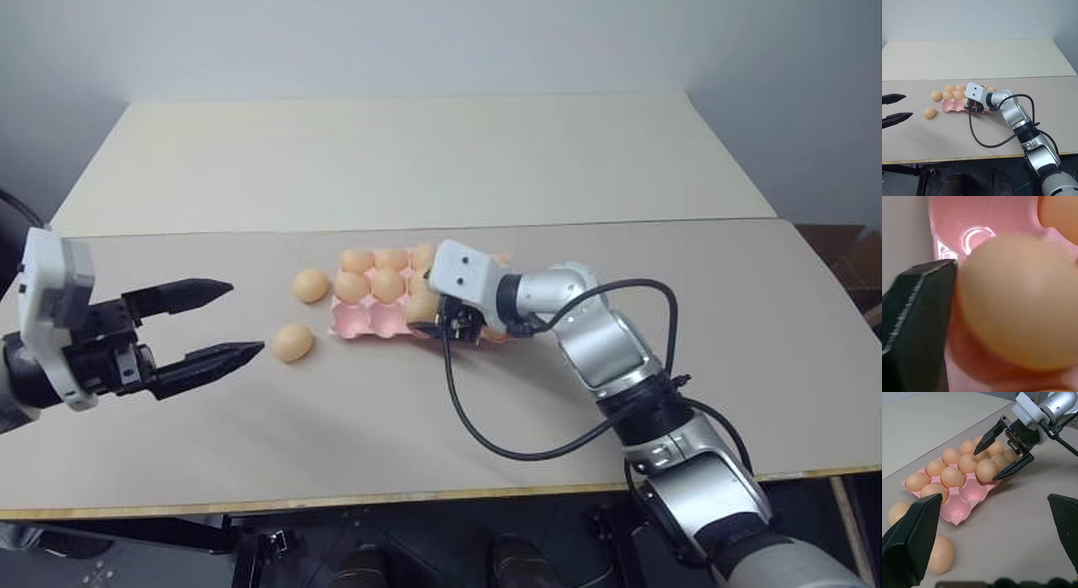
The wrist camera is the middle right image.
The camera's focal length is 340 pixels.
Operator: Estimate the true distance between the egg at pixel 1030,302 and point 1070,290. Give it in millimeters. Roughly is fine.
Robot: 13
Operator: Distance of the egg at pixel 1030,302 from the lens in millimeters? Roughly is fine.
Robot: 97
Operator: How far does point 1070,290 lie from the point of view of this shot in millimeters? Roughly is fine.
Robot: 99
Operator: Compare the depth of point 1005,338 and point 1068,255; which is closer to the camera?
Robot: point 1005,338
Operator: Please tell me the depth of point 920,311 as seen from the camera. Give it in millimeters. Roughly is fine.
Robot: 72
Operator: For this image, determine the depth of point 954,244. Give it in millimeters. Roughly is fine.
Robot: 140
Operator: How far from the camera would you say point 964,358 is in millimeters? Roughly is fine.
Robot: 107
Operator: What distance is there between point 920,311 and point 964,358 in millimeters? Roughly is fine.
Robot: 40
